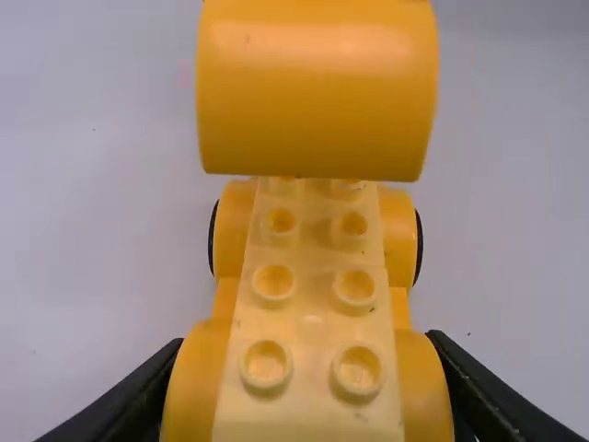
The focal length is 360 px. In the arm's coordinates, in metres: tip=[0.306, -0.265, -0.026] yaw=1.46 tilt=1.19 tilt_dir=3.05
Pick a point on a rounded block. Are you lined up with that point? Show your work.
Rounded block: at (317, 92)
Where the gripper would land if lowered vertically: (304, 354)
Offset right in the picture ≈ 0.006 m
Offset up in the picture ≈ 0.011 m
Picture right, in the arm's axes = (cos(yaw), sin(yaw)) = (cos(1.46), sin(1.46)) = (0.111, 0.994)
Picture up, in the arm's axes = (-sin(yaw), cos(yaw)) = (-0.994, 0.111)
Move = offset right × picture right + offset up × picture up = 0.006 × (0.111, 0.994) + 0.011 × (-0.994, 0.111) = (-0.010, 0.007) m
Goal = tip + move = (0.306, -0.265) + (-0.010, 0.007) = (0.296, -0.258) m
Distance to move = √((-0.010)² + 0.007²) = 0.012 m
Lined up (within 0.02 m)? 0.012 < 0.02, so yes
